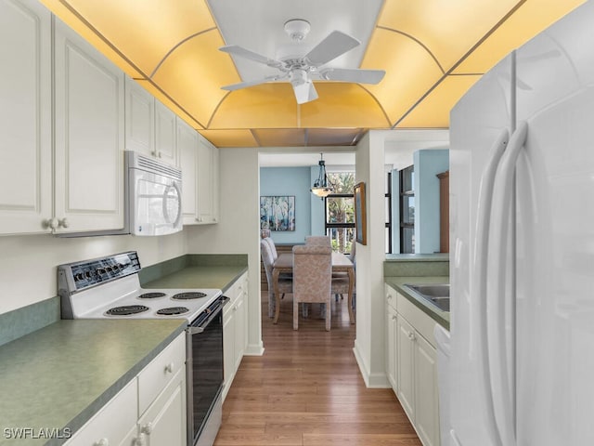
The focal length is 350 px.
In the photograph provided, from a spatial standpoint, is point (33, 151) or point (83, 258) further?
point (83, 258)

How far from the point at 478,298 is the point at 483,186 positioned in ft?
0.77

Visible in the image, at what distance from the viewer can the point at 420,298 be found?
6.97ft

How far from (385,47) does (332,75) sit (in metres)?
0.39

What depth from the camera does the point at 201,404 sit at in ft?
6.26

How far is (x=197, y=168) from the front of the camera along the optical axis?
9.80ft

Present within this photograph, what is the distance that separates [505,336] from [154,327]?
142cm

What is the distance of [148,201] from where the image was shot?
1.95 meters

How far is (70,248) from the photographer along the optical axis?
73.5 inches

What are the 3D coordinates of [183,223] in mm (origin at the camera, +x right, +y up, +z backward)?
(-826, -3, -2576)

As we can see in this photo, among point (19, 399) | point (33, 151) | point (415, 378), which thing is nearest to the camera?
point (19, 399)

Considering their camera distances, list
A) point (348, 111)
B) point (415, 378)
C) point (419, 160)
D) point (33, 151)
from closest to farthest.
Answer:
point (33, 151)
point (415, 378)
point (348, 111)
point (419, 160)

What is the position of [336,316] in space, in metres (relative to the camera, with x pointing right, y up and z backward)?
(0.55, -1.30, -4.95)

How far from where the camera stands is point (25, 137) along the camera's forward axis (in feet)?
3.76

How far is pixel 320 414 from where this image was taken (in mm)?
2537

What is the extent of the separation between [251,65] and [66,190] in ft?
4.96

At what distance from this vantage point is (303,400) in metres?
2.73

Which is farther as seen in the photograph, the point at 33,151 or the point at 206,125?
the point at 206,125

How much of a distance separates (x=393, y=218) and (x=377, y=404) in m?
5.04

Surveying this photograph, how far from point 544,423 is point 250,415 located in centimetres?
229

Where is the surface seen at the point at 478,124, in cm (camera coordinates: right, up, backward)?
(44, 24, -86)

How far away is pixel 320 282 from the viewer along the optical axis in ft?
14.7
